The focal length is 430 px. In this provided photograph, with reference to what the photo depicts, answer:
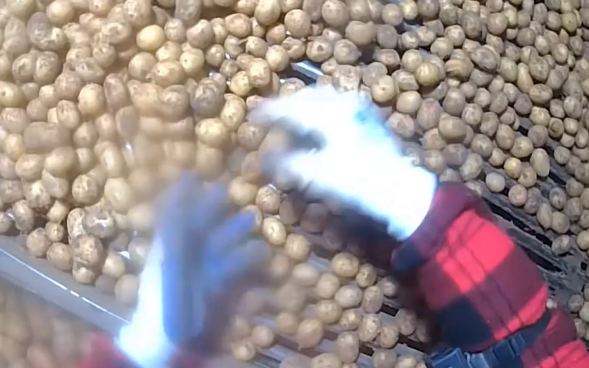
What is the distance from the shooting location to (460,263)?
31.5 centimetres

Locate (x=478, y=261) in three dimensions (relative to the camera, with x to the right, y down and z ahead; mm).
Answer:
(147, 60, 314)

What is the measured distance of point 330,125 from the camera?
33.8 centimetres

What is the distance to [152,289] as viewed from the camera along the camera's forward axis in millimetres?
340

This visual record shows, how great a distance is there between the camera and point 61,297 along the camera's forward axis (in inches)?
16.89

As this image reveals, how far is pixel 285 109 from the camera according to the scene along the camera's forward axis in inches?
13.95

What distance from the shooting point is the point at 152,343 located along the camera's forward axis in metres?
0.33

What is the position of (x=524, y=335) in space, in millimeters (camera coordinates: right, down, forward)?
(201, 125, 311)

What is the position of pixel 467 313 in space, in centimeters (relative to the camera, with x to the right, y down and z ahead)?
(14.5, 10.3, 32.0)

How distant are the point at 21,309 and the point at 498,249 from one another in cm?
68.4

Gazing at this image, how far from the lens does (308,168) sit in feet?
1.15

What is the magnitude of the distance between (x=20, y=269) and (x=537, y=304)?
1.760ft

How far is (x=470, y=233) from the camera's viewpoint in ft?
1.05

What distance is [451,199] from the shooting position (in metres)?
0.33
